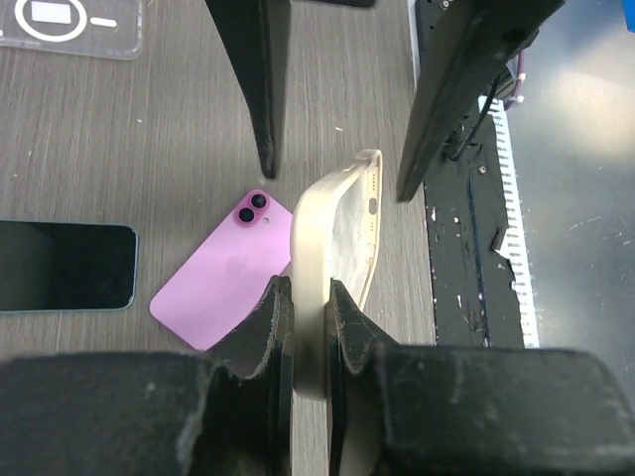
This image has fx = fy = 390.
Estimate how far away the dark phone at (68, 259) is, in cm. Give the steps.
Actual size ≈ 6.8 cm
Endpoints: (68, 223), (68, 309)
Size in the image = 309 − 223 = 86 px
Depth = focal length × actual size / size in the image = 390 × 6.8 / 86 = 30.8 cm
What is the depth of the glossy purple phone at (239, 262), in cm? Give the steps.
Actual size ≈ 14.5 cm
Endpoints: (175, 333), (287, 210)
Size in the image = √((287 − 175)² + (333 − 210)²) = 166 px
Depth = focal length × actual size / size in the image = 390 × 14.5 / 166 = 34.1 cm
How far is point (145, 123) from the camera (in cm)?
35.3
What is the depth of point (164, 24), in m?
0.38
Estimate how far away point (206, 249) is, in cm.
33.8
